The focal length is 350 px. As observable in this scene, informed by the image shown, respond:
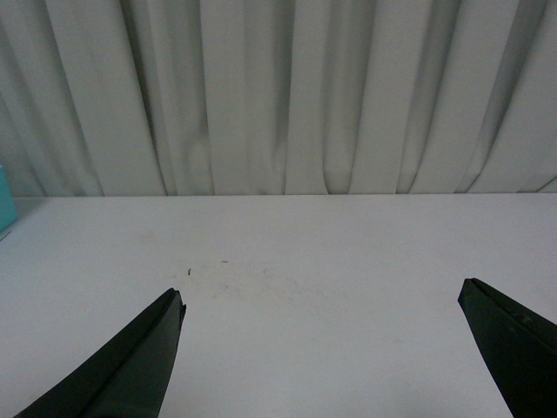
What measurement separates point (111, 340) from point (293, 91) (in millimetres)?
526

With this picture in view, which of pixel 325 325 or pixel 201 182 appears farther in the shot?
pixel 201 182

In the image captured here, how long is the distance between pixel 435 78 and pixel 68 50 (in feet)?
1.859

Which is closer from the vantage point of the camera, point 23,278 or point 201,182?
point 23,278

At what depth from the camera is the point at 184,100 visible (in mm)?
567

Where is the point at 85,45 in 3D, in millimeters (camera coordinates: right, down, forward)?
(-282, -245, 502)

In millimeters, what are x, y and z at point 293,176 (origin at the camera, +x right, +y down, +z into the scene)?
(28, -68, 644)

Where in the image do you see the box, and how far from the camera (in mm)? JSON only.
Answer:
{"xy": [5, 200], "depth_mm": 591}

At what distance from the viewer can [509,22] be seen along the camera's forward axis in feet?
1.626

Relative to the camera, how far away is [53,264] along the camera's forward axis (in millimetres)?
518

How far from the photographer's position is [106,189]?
2.100ft

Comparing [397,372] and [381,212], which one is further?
[381,212]

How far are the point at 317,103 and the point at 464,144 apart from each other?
0.271 meters

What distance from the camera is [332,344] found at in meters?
0.389

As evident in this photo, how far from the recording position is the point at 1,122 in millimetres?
589

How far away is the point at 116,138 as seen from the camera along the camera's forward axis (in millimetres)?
589

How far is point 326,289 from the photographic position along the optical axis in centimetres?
46.5

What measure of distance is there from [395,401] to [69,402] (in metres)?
0.339
